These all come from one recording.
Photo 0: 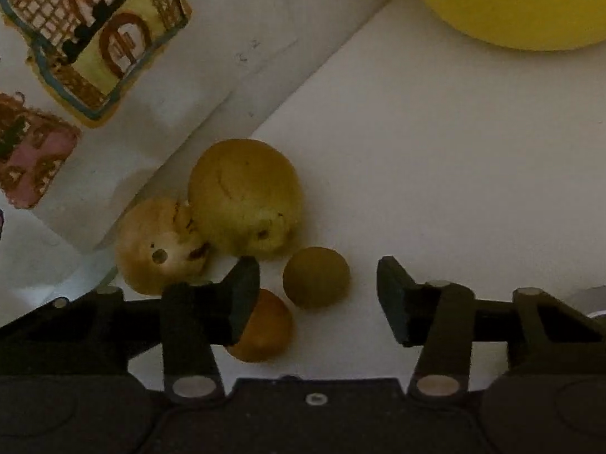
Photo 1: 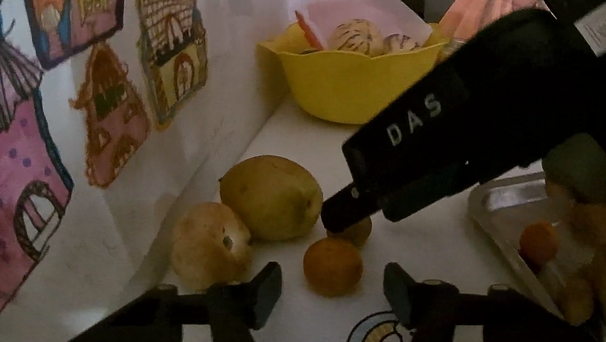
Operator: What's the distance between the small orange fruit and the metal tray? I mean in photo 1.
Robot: 16.2 cm
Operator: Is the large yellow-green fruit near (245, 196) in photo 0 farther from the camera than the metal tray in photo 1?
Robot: No
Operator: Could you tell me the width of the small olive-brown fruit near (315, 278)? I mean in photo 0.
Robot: 2.9 cm
